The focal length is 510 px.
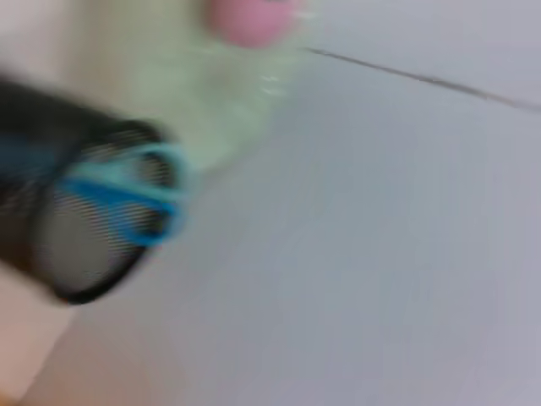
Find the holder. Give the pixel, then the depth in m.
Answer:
(76, 253), 0.197 m

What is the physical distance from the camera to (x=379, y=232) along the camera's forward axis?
379 mm

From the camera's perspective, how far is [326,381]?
0.337 m

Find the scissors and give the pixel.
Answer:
(128, 199)

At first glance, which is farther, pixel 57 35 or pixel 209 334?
pixel 209 334

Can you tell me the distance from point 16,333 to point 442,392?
0.271 metres

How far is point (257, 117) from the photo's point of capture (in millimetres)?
434

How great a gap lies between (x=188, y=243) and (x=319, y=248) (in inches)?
4.06

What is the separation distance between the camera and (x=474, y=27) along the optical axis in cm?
46.4

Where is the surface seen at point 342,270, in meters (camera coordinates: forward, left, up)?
(0.369, -0.048, -0.048)

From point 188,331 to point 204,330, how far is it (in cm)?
1.2

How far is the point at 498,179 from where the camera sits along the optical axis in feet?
1.259

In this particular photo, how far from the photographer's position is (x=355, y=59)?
0.469 metres

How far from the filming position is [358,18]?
1.626 feet

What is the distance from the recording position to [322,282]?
36.8cm

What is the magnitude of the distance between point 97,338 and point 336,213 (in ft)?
0.652

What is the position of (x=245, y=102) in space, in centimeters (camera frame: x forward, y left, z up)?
(41.3, 2.5, 8.2)

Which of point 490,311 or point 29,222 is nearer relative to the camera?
point 29,222

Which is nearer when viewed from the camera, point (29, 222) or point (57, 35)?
point (29, 222)
